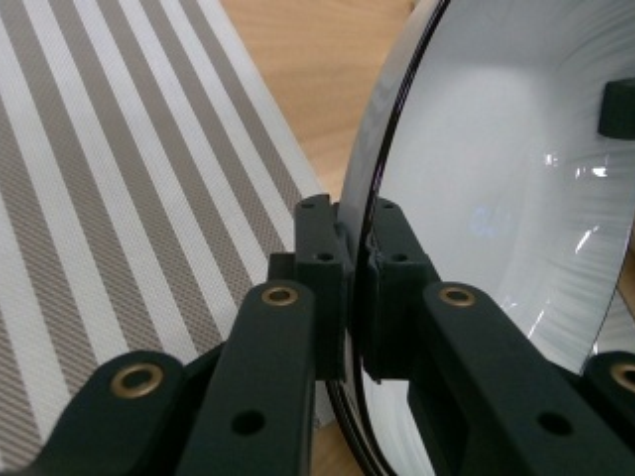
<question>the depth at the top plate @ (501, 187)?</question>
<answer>17.8 centimetres</answer>
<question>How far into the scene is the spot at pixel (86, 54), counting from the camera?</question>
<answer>20.8 centimetres</answer>
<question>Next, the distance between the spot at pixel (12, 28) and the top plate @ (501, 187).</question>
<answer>23.3 centimetres</answer>
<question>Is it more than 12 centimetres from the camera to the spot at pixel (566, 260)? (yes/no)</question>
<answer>Yes</answer>
